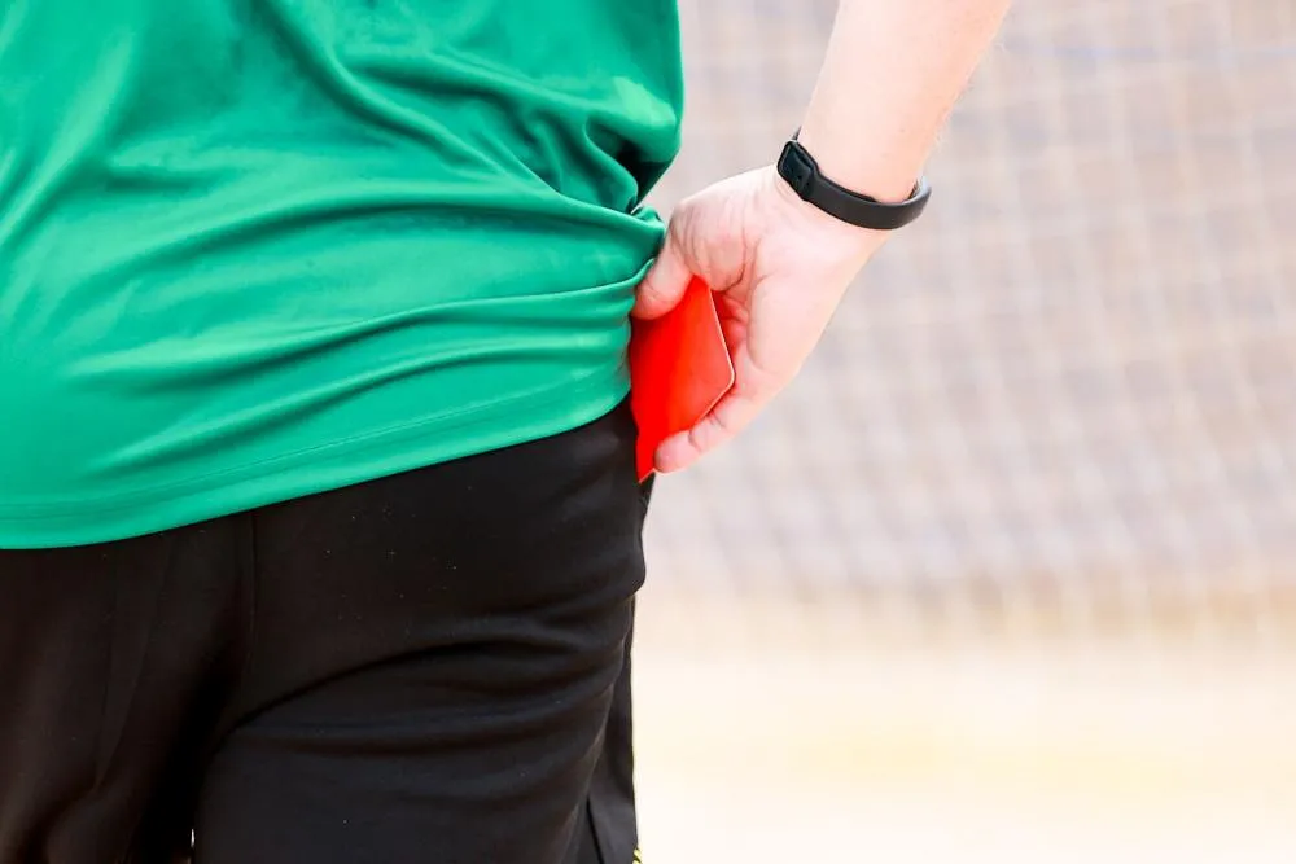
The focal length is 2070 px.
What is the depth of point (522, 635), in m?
0.89
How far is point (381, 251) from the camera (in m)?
0.86
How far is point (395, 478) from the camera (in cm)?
86.6
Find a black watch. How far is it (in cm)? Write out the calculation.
Location: (845, 197)
Endpoints: (779, 169), (914, 219)
Apparent span = √((914 - 779)² + (219 - 169)²) = 144 px
Actual span ≈ 6.5 cm
Depth = focal length · actual span / apparent span = 2070 · 6.5 / 144 = 93.4 cm
